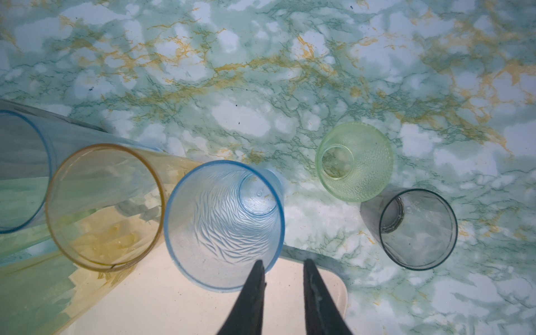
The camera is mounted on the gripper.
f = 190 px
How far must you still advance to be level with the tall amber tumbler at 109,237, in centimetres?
Around 4.8 cm.

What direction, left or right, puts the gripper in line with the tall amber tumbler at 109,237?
Left.

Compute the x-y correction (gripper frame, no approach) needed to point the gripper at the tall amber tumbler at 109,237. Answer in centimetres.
Left: 14.0 cm, down: 3.2 cm.

